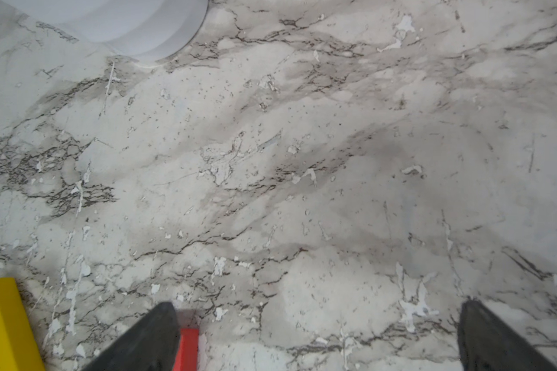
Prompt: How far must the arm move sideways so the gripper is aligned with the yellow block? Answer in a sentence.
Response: The left/right gap between the gripper fingers and the yellow block measures 7.8 inches to the left.

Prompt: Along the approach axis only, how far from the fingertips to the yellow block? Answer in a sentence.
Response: Only counting the approach direction, the yellow block is forward of the fingertip plane by 2.0 inches.

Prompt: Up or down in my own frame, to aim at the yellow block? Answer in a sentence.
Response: For the jaws to point directly at the yellow block, the camera frame direction is down.

